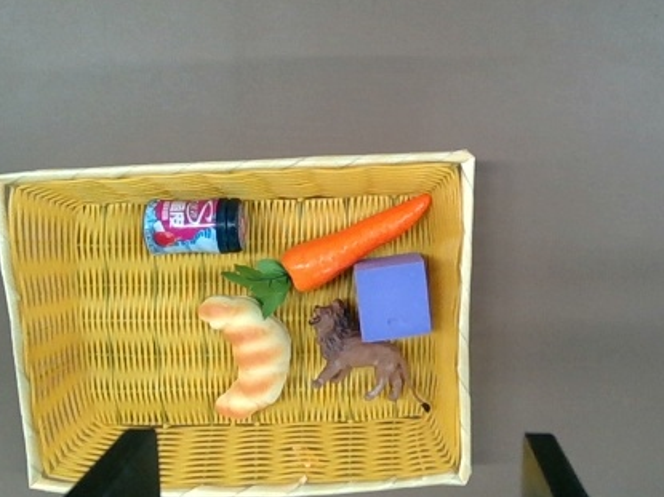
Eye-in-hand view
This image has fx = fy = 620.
Q: How far is it, along the gripper's heading, from the fingertips to the striped croissant toy @ [261, 342] in cm?
A: 37.4 centimeters.
Q: Side of the striped croissant toy @ [261, 342] with respect to the end effector: left or right?
A: Left.
